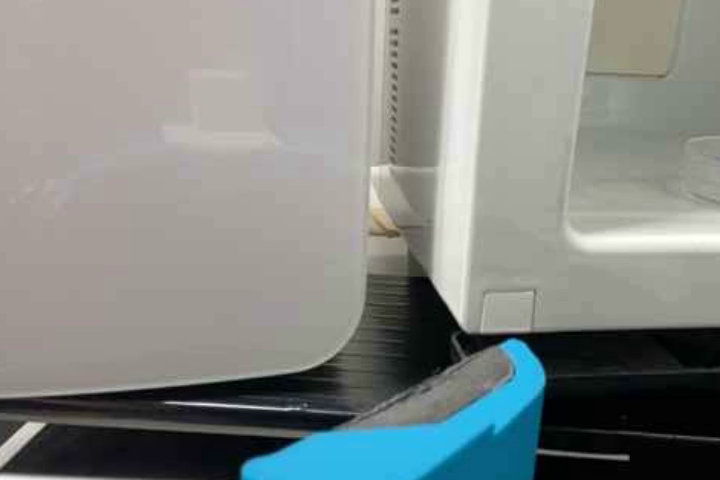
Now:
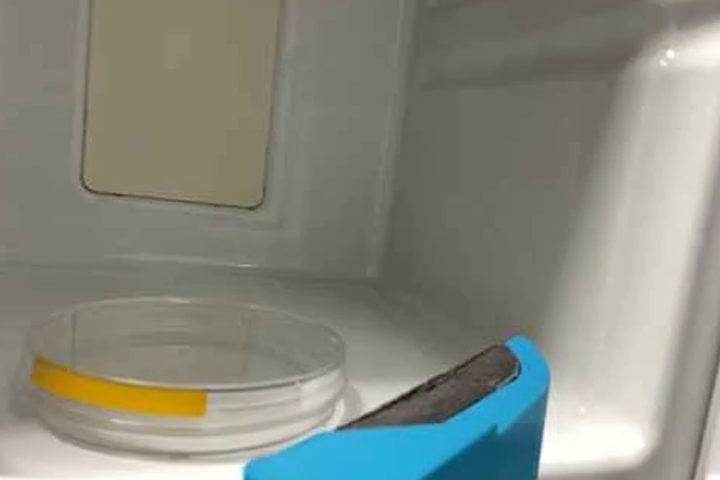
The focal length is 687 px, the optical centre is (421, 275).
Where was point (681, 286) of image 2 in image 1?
out of view
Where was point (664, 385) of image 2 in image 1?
out of view
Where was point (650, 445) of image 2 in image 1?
out of view
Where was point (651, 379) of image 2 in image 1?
out of view
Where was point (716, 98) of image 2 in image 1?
out of view
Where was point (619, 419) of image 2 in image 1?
out of view
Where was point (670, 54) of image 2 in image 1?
out of view
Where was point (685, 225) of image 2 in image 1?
out of view
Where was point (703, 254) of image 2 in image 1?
out of view
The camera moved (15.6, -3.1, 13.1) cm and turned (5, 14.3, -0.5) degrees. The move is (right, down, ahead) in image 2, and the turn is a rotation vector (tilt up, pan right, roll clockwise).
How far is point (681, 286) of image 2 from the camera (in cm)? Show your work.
Match in image 1: out of view, so can't triangulate
Depth by eye ≈ 17.0 cm
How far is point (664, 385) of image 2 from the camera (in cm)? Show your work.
Match in image 1: out of view, so can't triangulate
Depth by eye ≈ 17.5 cm
